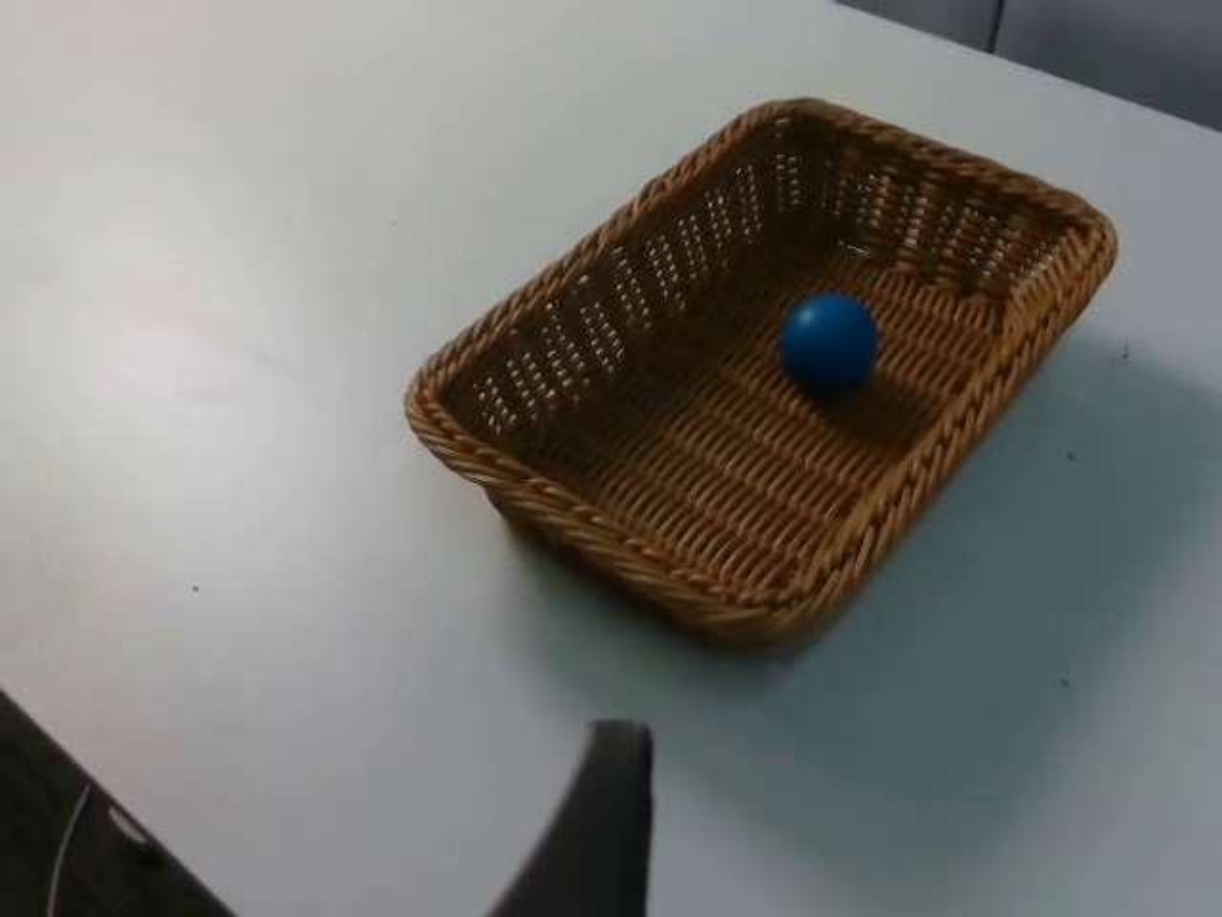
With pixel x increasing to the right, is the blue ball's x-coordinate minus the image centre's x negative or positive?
positive

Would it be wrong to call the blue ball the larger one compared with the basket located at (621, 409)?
yes

